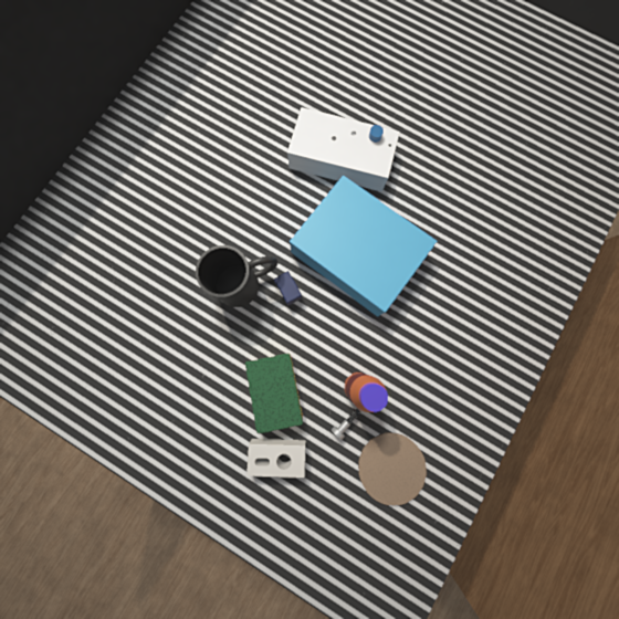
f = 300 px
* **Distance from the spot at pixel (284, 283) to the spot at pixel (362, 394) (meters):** 0.187
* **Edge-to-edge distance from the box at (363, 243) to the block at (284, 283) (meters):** 0.030
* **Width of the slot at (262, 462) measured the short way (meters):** 0.010
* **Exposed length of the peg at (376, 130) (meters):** 0.011
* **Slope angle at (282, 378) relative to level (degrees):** 0
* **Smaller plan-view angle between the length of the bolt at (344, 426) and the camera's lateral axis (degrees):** 46
